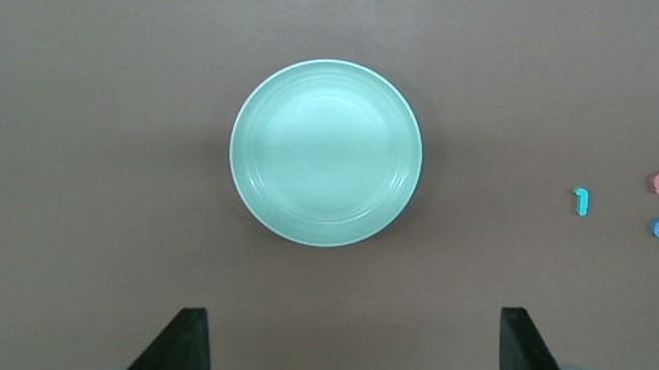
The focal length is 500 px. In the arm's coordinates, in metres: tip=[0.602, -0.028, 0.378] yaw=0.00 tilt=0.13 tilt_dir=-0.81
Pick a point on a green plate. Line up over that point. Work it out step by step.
Green plate: at (326, 136)
Going straight down, the gripper lands at: (346, 125)
Offset right in the picture ≈ -0.021 m
Offset up in the picture ≈ -0.011 m
Picture right, in the arm's axes = (cos(yaw), sin(yaw)) = (cos(0.00), sin(0.00)) = (1.000, 0.000)
Picture up, in the arm's axes = (-sin(yaw), cos(yaw)) = (0.000, 1.000)
Move = offset right × picture right + offset up × picture up = -0.021 × (1.000, 0.000) + (-0.011) × (0.000, 1.000) = (-0.021, -0.011) m
Target = tip + move = (0.602, -0.028) + (-0.021, -0.011) = (0.581, -0.039) m
Length of the move = √((-0.021)² + (-0.011)²) = 0.024 m
Lined up before the move (within 0.02 m)? 0.024 ≥ 0.02, so no
